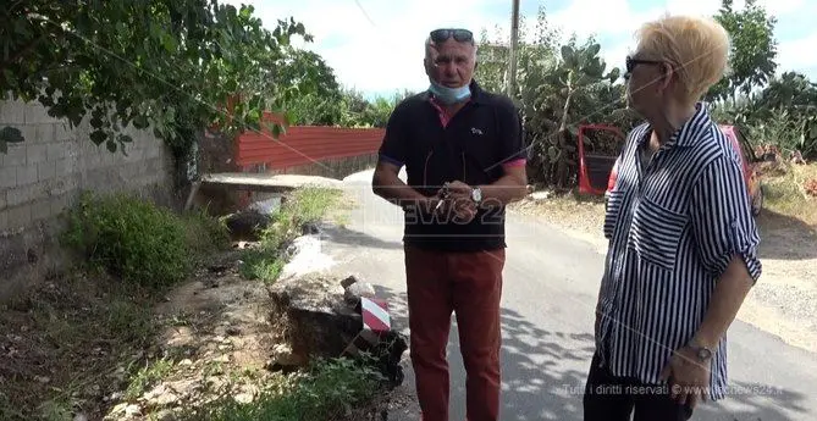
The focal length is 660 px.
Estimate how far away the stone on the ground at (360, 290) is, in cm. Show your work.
Endpoints: (344, 297), (374, 288)
Actual size ≈ 17.1 cm
Size in pixels = √((374 - 344)² + (297 - 288)²) = 31 px
Distance = focal length · actual size / size in pixels = 660 · 17.1 / 31 = 364.1 cm
